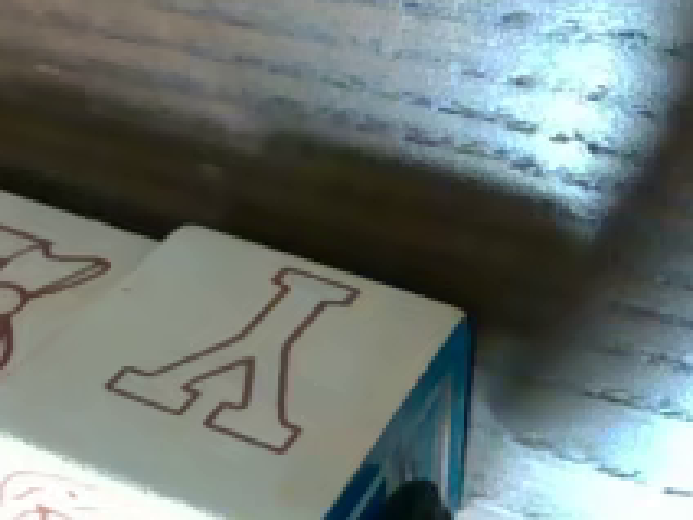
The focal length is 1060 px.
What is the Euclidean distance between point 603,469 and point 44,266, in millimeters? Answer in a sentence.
The actual distance between point 603,469 and point 44,266 is close to 59 millimeters.

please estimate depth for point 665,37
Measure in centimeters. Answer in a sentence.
Seen from the camera, point 665,37 lies at a depth of 8.1 centimeters.

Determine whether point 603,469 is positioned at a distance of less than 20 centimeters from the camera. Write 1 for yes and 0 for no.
1

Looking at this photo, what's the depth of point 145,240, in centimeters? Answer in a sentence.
Along the camera's viewing axis, point 145,240 is 11.7 centimeters out.

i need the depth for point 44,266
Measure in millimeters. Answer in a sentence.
The depth of point 44,266 is 114 millimeters.

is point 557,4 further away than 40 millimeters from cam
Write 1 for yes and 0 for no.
1

